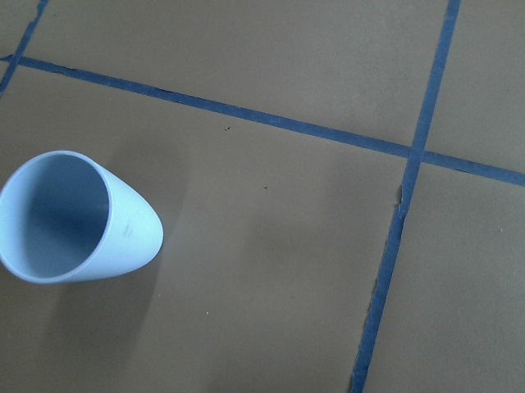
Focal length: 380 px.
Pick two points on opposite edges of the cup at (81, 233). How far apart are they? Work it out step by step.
Actual size ≈ 7.5 cm
Endpoints: (81, 154), (81, 280)
Apparent size = 280 - 154 = 126 px
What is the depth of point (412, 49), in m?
0.327
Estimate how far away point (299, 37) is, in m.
0.346
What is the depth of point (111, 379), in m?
0.297
